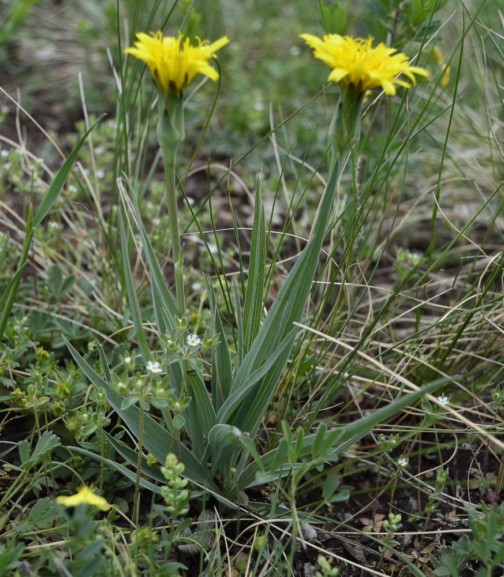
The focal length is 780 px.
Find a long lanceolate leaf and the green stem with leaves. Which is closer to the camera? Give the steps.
Long lanceolate leaf: pixel (165, 299), depth ≈ 28.4 cm
Green stem with leaves: pixel (169, 153), depth ≈ 24.7 cm
Comparison: 24.7 < 28.4
Closer to the camera: green stem with leaves
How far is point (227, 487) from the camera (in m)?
0.293
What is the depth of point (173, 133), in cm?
24.4
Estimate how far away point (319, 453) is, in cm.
24.3
